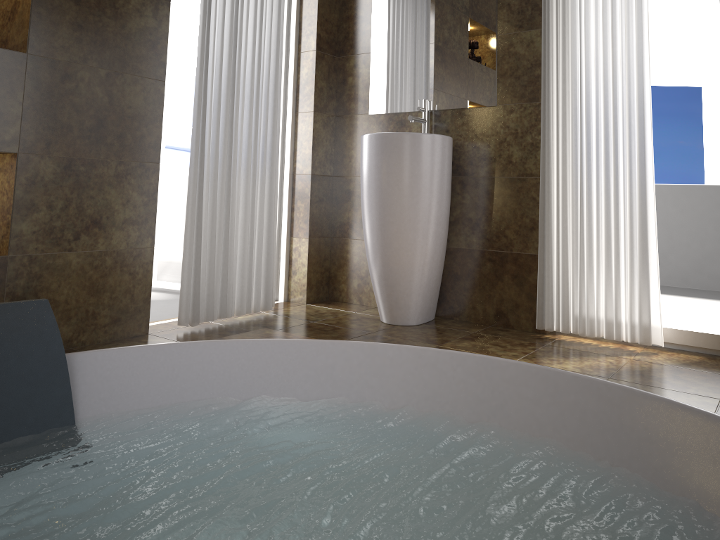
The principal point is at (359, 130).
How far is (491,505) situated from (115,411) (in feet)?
2.84

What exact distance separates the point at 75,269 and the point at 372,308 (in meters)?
1.57

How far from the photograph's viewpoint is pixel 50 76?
2.24 m

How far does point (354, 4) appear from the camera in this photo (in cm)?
363

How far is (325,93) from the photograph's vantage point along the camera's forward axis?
11.6ft

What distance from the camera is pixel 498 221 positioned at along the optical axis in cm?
295

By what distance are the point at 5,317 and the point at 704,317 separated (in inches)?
139

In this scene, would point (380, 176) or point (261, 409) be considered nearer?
point (261, 409)

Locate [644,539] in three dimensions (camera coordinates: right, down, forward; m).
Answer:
(0.44, 0.64, 0.95)

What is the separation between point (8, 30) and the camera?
229cm

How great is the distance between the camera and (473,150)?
307 centimetres

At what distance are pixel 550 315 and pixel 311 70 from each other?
1810 mm

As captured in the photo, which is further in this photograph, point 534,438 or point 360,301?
point 360,301

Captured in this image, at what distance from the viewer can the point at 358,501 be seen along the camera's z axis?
1037 mm

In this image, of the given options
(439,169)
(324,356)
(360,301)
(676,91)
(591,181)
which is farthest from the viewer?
(676,91)

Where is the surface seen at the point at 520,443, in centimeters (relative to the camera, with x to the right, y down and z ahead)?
(35, 67, 131)

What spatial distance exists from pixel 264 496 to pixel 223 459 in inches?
6.9

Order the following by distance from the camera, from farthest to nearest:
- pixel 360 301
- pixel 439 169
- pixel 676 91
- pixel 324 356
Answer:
pixel 676 91 > pixel 360 301 > pixel 439 169 > pixel 324 356

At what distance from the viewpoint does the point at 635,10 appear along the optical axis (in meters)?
2.65

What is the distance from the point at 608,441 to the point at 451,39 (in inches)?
88.7

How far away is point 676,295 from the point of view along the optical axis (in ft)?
14.0

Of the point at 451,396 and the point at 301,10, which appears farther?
the point at 301,10

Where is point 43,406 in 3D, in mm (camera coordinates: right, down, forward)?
(-677, 589, 1298)
